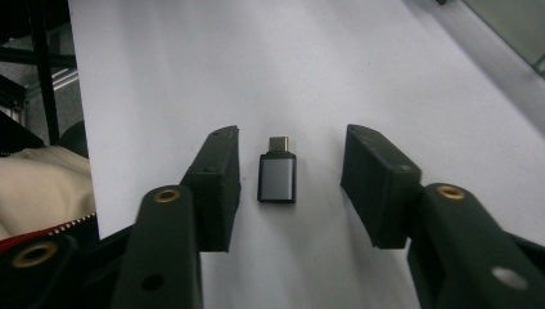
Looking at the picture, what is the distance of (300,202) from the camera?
10.8 centimetres

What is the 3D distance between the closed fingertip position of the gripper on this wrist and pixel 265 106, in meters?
0.033

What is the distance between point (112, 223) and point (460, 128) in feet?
0.485

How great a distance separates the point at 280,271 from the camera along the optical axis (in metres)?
0.101

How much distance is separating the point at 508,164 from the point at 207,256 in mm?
114

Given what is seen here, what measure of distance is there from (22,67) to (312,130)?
155.6 centimetres

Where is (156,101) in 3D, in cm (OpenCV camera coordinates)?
(-5.8, -2.7, 13.9)

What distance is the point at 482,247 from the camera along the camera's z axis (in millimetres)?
52

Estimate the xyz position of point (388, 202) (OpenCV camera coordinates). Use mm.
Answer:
(30, 12, 72)

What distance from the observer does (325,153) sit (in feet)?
0.368

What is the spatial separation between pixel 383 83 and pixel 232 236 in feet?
0.290

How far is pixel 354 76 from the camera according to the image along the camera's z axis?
121mm

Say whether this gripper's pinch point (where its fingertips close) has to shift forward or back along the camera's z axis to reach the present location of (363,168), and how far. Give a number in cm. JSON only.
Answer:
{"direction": "back", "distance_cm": 2.9}

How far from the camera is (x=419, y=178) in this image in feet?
0.228

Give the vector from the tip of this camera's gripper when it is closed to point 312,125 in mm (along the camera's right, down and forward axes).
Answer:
(8, -19, 5)

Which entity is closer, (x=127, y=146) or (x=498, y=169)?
(x=498, y=169)

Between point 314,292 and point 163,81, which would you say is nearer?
point 314,292

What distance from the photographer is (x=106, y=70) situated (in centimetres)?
15.4

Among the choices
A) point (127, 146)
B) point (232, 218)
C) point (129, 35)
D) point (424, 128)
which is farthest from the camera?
point (129, 35)

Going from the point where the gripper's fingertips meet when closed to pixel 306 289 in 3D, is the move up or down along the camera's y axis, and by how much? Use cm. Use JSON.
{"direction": "down", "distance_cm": 4.0}

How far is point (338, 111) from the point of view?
4.60 inches

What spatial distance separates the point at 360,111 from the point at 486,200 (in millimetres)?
54

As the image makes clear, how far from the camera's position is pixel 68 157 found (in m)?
0.204

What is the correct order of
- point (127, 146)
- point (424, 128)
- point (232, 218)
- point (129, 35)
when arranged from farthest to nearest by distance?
point (129, 35) → point (127, 146) → point (424, 128) → point (232, 218)

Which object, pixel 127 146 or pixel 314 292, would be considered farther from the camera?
pixel 127 146

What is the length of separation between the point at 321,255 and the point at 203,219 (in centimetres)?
4.8

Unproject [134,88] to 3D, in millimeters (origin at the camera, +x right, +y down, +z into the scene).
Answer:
(-72, -34, 145)
